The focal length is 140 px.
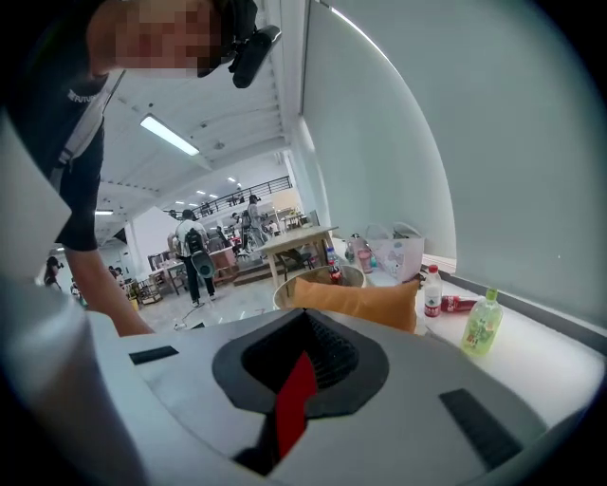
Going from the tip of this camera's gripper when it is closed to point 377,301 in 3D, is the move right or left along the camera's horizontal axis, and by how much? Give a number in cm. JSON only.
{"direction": "right", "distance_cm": 20.1}

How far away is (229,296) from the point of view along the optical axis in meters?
2.270

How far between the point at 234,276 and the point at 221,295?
71.3cm

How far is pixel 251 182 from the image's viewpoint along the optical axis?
4.561m

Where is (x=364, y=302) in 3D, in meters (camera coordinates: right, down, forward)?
(0.164, 0.174, 0.353)

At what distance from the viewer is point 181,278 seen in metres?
3.124

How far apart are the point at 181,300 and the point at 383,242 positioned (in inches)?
154.07

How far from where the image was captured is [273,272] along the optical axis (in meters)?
1.349

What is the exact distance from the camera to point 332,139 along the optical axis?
1288 mm

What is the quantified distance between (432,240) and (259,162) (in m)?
4.983

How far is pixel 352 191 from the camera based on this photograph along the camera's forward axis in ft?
4.213

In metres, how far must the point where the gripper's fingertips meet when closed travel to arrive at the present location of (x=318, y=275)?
1.117

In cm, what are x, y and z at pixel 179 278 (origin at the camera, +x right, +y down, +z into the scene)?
(-342.3, 111.4, 313.9)

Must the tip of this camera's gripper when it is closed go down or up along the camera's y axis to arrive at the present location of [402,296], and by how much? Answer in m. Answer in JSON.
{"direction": "down", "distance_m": 0.101}

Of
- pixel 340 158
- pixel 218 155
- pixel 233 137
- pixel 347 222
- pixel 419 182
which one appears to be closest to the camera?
pixel 419 182

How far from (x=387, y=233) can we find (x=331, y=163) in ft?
3.555

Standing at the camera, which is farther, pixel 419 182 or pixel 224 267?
pixel 224 267

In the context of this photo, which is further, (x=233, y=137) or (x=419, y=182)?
(x=233, y=137)

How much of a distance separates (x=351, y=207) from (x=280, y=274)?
190.9 centimetres

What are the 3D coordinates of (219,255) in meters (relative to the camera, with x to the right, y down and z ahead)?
(-1.914, 0.400, 2.957)

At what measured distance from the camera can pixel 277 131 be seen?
8.712ft

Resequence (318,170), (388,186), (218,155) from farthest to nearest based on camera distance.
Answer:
(218,155) > (318,170) > (388,186)

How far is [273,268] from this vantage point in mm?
1348

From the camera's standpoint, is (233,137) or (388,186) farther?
(233,137)

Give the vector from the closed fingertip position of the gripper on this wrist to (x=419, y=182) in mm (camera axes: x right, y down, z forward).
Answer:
(551, -314, 438)

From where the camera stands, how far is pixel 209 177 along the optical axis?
301.7 cm

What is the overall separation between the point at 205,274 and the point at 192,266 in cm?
32.8
